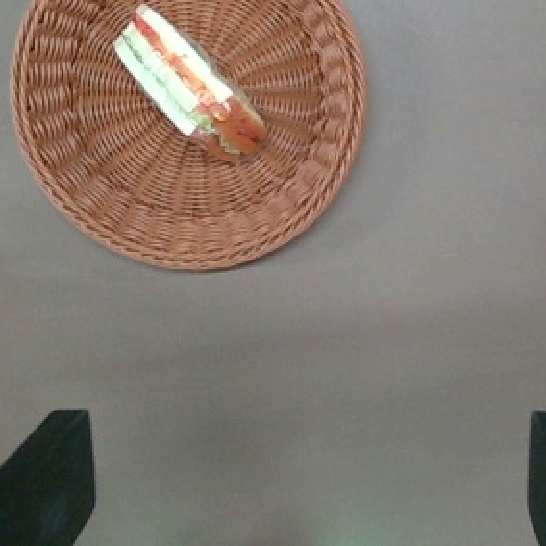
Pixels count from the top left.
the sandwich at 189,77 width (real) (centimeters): 5.3
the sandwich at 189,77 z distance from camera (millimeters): 569
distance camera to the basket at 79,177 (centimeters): 64.6
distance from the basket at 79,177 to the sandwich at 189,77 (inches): 6.2
